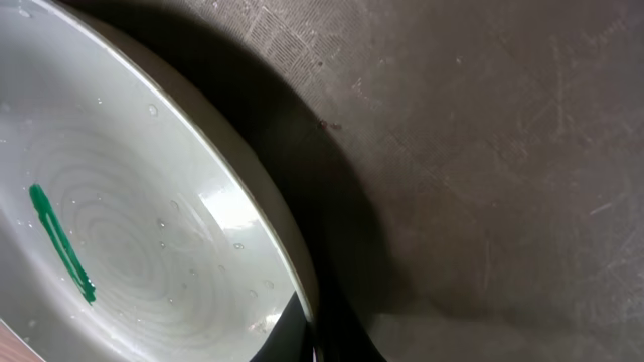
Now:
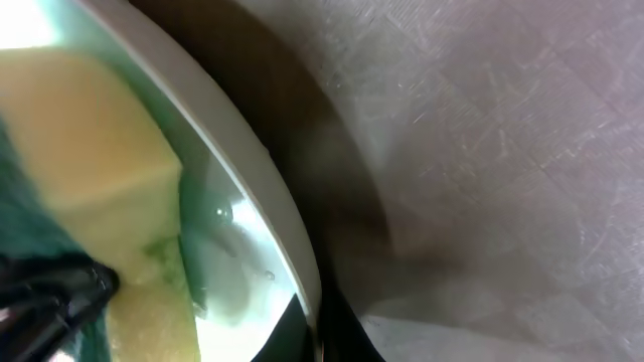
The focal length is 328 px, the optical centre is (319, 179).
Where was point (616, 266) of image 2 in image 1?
out of view
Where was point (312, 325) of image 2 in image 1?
on the gripper
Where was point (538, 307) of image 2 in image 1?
[577, 287]
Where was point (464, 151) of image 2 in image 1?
[518, 128]
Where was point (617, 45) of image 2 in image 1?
out of view
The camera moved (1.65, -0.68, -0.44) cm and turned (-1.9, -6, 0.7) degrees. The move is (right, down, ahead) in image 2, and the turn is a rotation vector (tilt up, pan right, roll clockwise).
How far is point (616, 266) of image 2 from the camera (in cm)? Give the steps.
Match in image 1: out of view, so can't triangulate
Depth ≈ 5.8 cm
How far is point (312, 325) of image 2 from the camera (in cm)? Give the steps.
Match in image 1: it moves with the camera, so can't triangulate
Depth ≈ 7.2 cm
